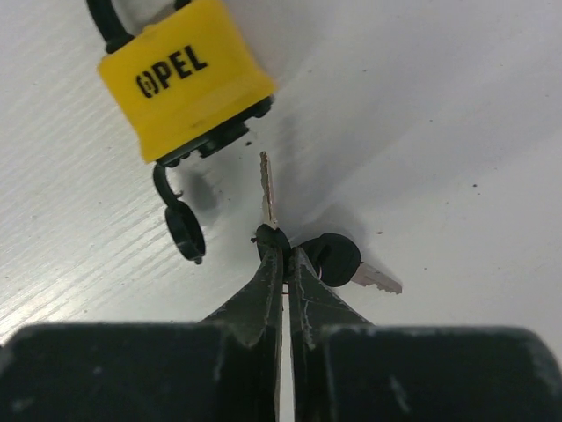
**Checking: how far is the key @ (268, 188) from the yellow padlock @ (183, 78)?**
Roughly 5.7 centimetres

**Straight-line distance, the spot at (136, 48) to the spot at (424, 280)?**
Roughly 15.4 centimetres

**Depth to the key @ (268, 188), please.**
Roughly 15.5 centimetres

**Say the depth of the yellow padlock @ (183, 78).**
Roughly 11.3 centimetres

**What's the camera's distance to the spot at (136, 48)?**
Roughly 11.1 centimetres

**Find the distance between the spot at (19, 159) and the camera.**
Roughly 14.4 centimetres

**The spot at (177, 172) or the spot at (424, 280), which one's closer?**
The spot at (177, 172)

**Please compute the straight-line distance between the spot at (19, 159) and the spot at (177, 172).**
Roughly 5.8 centimetres

